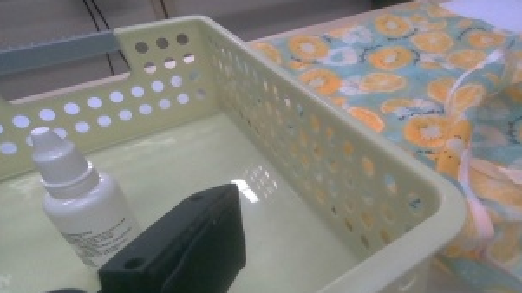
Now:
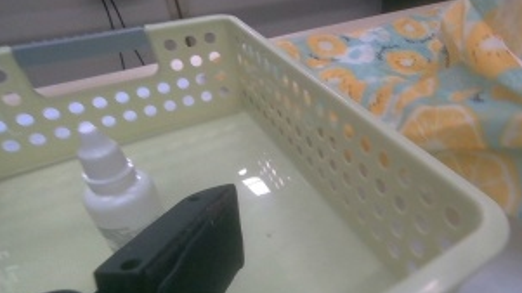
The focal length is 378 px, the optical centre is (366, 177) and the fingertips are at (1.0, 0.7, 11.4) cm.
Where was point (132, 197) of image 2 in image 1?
[95, 200]
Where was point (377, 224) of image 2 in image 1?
[348, 217]
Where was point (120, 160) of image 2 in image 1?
[79, 162]
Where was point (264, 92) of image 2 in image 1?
[239, 93]
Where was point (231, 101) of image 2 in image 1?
[208, 103]
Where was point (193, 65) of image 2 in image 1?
[167, 67]
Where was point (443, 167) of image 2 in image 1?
[405, 155]
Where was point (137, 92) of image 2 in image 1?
[111, 97]
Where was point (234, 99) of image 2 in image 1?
[212, 101]
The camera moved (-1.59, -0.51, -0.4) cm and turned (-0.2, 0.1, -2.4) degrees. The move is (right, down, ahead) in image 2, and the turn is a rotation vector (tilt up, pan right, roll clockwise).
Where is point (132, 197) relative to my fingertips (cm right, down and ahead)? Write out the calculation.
In image 1: (95, 200)
Lens distortion: small
Without the rotation = (95, 200) rotated by (0.2, -0.1, 2.4) degrees = (93, 187)
Shift in x = 93 - 132 = -39 px
Pixels from centre = 93 - 366 = -273 px
Depth = (focal length * move right - pixels from centre * move ahead) / shift = (378 * (-1.59) - (-273) * (-0.4)) / (-39) = (-601.02 - 109.2) / (-39) = -710.22 / (-39) = 18.2 cm
Right of the camera = (x - centre x) * depth / focal length = (132 - 366) * 18.2 / 378 = -11.3 cm
Down from the camera = (y - centre y) * depth / focal length = (197 - 177) * 18.2 / 378 = 1.0 cm
From the fingertips = (right, down, depth) - fingertips = (-11.3, 1.0, 18.2) - (1.0, 0.7, 11.4) = (-12.3, 0.3, 6.8) cm
Would the fingertips close on that exact spot? no
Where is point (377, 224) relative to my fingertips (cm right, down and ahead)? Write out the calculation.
In image 1: (348, 217)
Lens distortion: small
Without the rotation = (348, 217) rotated by (0.2, -0.1, 2.4) degrees = (346, 215)
Shift in x = 346 - 377 = -31 px
Pixels from centre = 346 - 366 = -20 px
Depth = (focal length * move right - pixels from centre * move ahead) / shift = (378 * (-1.59) - (-20) * (-0.4)) / (-31) = (-601.02 - 8) / (-31) = -609.02 / (-31) = 19.6 cm
Right of the camera = (x - centre x) * depth / focal length = (377 - 366) * 19.6 / 378 = 0.6 cm
Down from the camera = (y - centre y) * depth / focal length = (224 - 177) * 19.6 / 378 = 2.4 cm
From the fingertips = (right, down, depth) - fingertips = (0.6, 2.4, 19.6) - (1.0, 0.7, 11.4) = (-0.4, 1.7, 8.2) cm
Would the fingertips close on that exact spot? no
